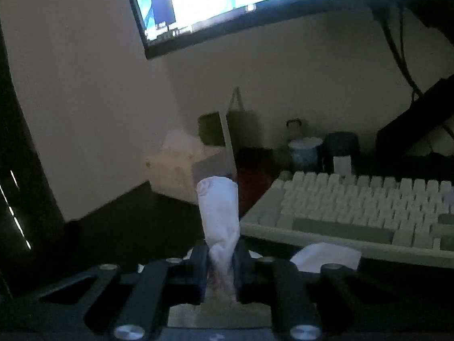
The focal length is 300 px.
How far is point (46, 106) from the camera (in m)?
1.034
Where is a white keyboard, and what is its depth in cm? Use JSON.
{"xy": [425, 223], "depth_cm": 27.2}
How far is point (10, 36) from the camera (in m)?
0.948
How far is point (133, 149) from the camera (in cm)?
96.6
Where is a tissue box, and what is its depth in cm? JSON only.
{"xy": [175, 174], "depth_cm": 51.4}
